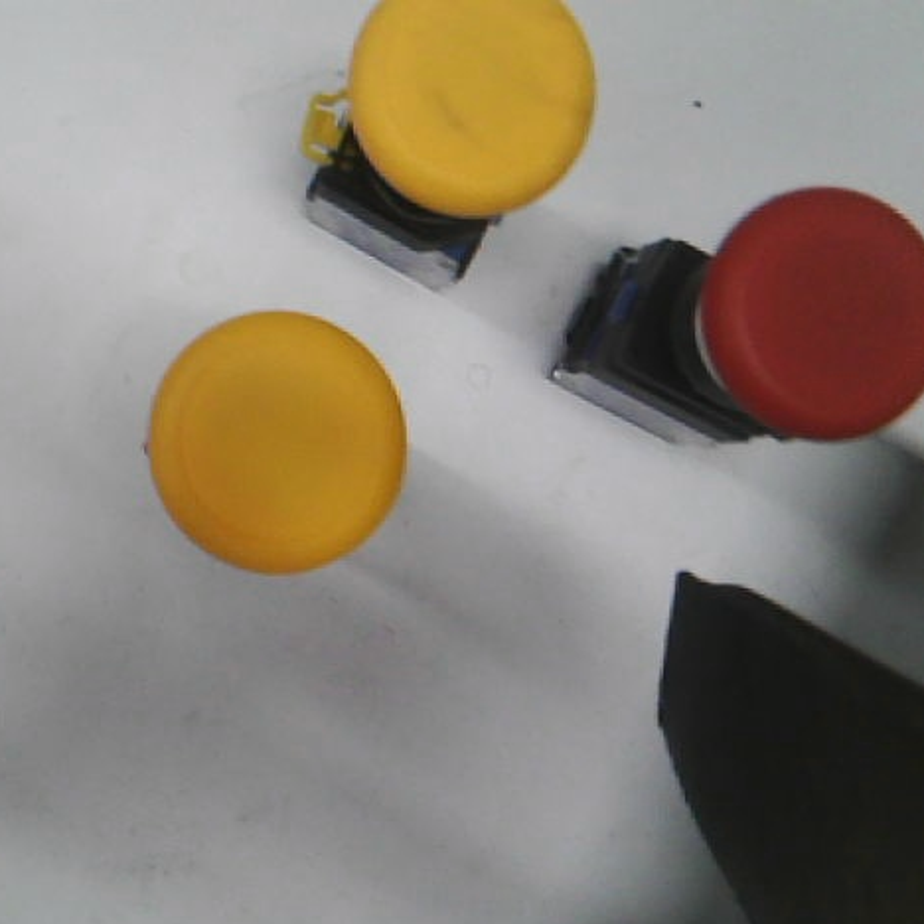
- On the image's horizontal axis, does the red button near (824,305) fall left or right of the yellow button near (275,419)?
= right
- In the camera frame, which vertical direction should the end effector take to avoid the yellow button near (275,419): down or up?
= down
